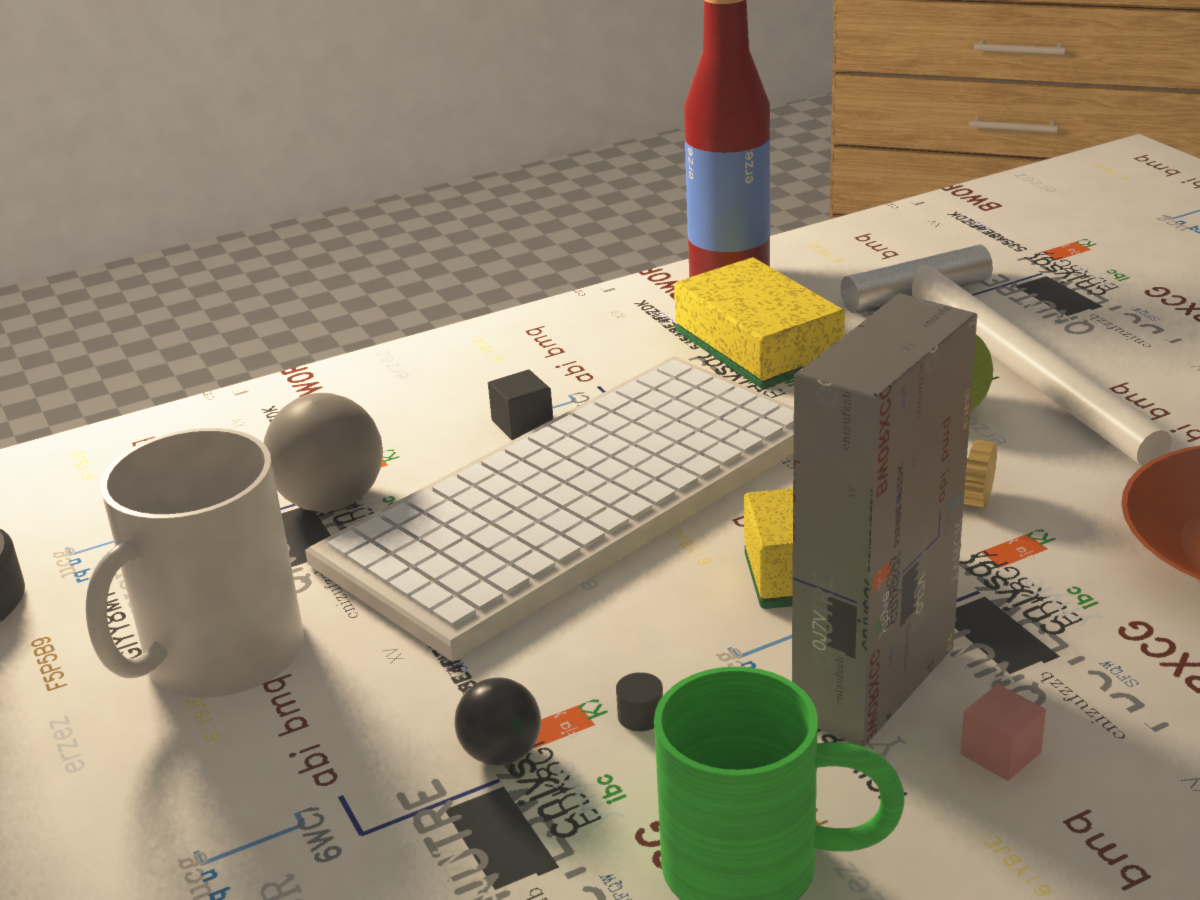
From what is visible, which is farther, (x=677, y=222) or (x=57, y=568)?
(x=677, y=222)

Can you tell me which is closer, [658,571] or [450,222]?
[658,571]

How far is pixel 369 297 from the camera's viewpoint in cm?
304.9

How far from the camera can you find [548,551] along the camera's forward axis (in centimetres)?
90.1

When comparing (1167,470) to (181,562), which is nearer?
(181,562)

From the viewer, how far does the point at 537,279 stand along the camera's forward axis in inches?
121.04

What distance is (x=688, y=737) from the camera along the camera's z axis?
0.714 metres

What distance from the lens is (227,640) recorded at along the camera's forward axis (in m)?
0.821

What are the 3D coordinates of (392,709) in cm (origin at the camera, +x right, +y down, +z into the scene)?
(-10.4, 13.1, 82.1)

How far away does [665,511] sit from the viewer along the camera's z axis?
0.934m

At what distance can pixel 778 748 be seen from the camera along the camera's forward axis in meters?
0.717

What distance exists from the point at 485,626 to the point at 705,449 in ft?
0.662

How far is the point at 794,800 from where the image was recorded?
66.6cm

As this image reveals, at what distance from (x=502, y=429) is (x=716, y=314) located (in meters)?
0.168

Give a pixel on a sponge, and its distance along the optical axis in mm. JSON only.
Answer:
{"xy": [756, 320], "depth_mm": 1076}

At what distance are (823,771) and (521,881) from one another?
153 mm

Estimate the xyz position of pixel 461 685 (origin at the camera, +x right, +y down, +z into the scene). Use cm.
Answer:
(-7.1, 12.0, 83.4)

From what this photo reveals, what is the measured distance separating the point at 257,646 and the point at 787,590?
0.278 metres
